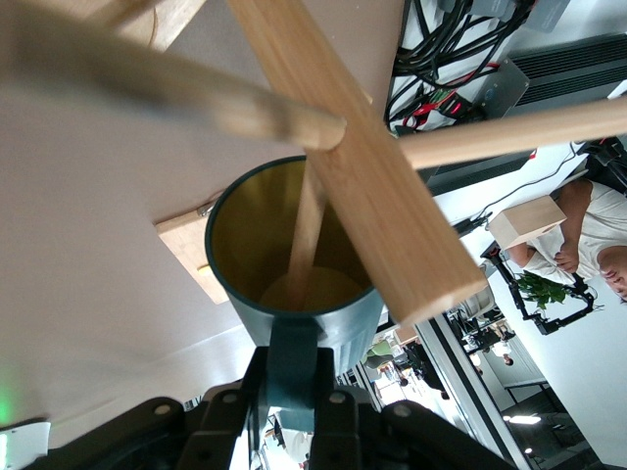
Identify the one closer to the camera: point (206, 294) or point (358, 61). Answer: Point (358, 61).
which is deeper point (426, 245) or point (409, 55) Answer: Point (409, 55).
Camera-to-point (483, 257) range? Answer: 1575 mm.
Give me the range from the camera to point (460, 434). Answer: 99 mm.
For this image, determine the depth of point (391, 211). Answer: 92 mm.
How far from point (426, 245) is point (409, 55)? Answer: 370 mm.
